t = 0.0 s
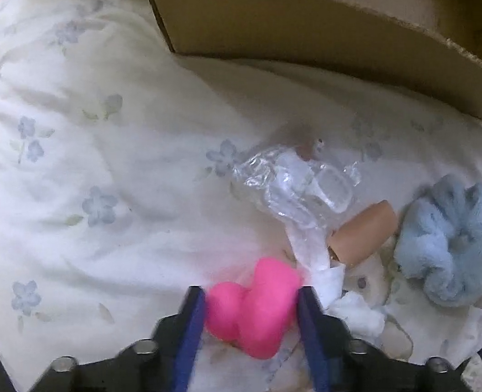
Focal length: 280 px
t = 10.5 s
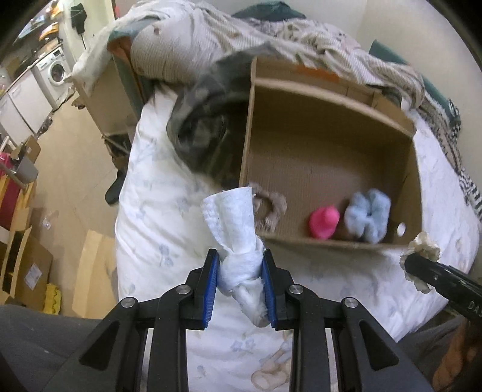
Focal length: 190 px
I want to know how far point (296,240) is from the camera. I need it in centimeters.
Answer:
That's 17.5 cm.
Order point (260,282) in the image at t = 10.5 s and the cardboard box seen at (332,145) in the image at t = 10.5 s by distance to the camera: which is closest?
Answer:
That's point (260,282) in the image at t = 10.5 s.
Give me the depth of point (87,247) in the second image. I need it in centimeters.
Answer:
About 53.1 cm from the camera.
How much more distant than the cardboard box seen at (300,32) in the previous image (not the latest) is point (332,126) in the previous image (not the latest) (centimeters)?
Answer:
Around 4.9 cm, I think.
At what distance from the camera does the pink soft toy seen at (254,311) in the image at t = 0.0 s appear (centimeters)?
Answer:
Its depth is about 10.6 cm.
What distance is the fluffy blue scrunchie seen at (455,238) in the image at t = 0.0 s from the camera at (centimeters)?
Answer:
13.6 cm from the camera.
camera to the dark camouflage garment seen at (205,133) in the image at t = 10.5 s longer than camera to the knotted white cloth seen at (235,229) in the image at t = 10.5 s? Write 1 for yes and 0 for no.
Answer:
1
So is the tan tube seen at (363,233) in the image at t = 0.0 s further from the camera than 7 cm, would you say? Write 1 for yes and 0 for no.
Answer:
1
